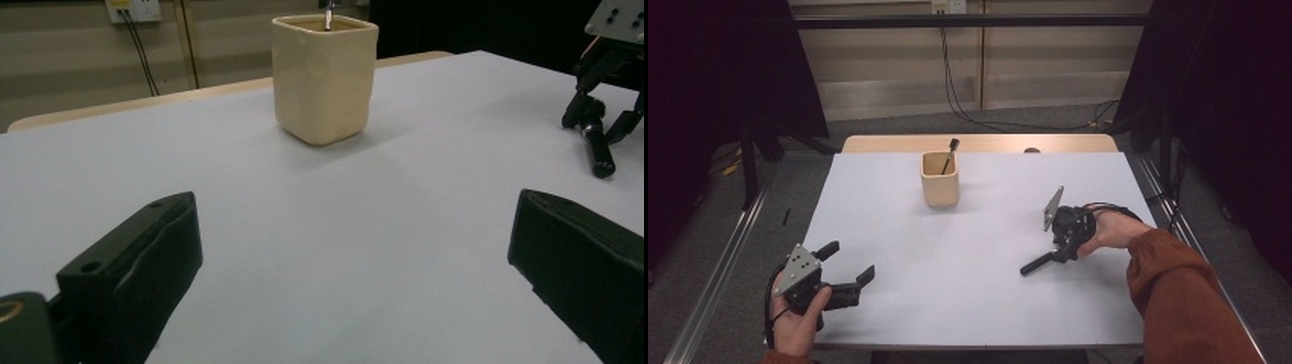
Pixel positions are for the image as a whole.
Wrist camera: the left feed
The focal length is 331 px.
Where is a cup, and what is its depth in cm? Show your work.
Position in the image: (325, 83)
Edge pixels: (273, 74), (374, 71)
Apparent size = √((374 − 273)² + (74 − 71)²) = 101 px
Actual size ≈ 9.7 cm
Distance = focal length × actual size / apparent size = 331 × 9.7 / 101 = 31.8 cm
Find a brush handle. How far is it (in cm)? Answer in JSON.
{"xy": [601, 152], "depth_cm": 31.9}
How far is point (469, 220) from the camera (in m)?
0.250
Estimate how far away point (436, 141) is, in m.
0.352
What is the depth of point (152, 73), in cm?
131.6
